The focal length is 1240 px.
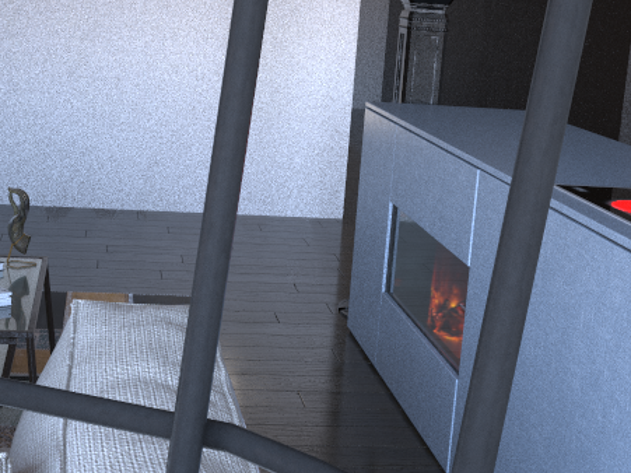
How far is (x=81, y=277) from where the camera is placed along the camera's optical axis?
5.00 metres

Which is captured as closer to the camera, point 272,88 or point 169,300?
point 169,300

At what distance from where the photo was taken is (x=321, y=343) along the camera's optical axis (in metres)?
4.36

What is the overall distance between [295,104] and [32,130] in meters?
1.36

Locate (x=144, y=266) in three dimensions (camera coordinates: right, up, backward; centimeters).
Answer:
(-73, -13, -527)

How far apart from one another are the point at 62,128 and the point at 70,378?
459 centimetres

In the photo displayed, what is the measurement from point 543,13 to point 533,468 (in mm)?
5872

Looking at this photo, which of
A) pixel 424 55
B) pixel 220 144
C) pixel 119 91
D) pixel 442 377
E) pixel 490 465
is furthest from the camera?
pixel 119 91

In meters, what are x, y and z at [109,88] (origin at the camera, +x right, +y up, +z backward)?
(-1.05, 0.75, -6.32)

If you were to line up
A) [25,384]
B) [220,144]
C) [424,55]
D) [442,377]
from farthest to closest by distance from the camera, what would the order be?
[424,55], [442,377], [25,384], [220,144]

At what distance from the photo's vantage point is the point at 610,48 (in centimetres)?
699

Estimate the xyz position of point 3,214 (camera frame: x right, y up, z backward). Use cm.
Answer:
(-154, 11, -610)

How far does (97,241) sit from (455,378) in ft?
9.34

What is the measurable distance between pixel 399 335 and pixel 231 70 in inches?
133

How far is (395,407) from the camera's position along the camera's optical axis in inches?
148

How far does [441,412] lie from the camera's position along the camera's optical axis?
10.9 feet

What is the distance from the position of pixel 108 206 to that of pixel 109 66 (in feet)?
2.38

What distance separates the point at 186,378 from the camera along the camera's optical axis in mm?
437

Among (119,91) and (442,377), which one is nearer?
(442,377)

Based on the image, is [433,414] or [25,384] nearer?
[25,384]

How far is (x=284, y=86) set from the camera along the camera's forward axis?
646 cm

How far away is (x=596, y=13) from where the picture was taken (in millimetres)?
7201

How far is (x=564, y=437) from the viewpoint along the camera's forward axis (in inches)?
96.7
